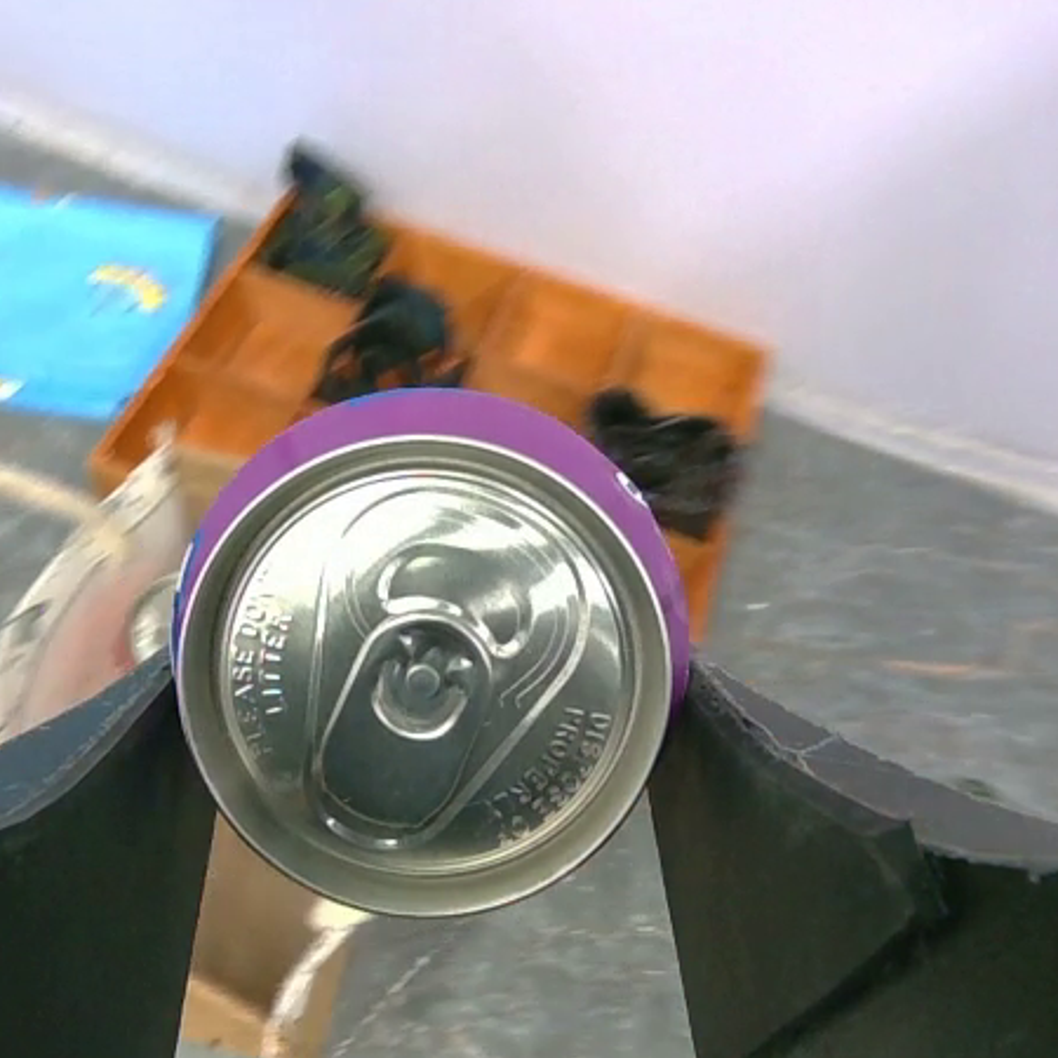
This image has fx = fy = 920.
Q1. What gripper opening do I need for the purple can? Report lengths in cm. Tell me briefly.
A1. Around 5.7 centimetres, I'd say.

